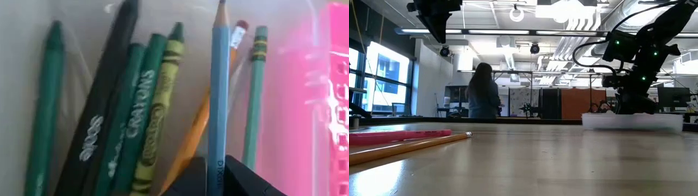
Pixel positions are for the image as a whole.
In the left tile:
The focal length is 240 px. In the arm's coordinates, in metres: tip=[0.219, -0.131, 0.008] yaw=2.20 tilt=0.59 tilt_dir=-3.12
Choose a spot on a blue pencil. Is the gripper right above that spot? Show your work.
Blue pencil: pixel (217, 80)
Where the gripper would land: (198, 164)
Offset right in the image ≈ -0.010 m (measured in the arm's xy plane; from this camera angle, the point appears right of the landing spot)
Offset up in the image ≈ 0.032 m
Image right, in the arm's axes = (cos(yaw), sin(yaw)) = (cos(2.20), sin(2.20)) = (-0.589, 0.808)
Image up, in the arm's axes = (-sin(yaw), cos(yaw)) = (-0.808, -0.589)
Move = offset right × image right + offset up × image up = -0.010 × (-0.589, 0.808) + 0.032 × (-0.808, -0.589) = (-0.020, -0.027) m
Goal = tip + move = (0.219, -0.131) + (-0.020, -0.027) = (0.199, -0.158) m
Distance to move = √((-0.020)² + (-0.027)²) = 0.034 m
Lined up (within 0.02 m)? 0.034 ≥ 0.02, so no
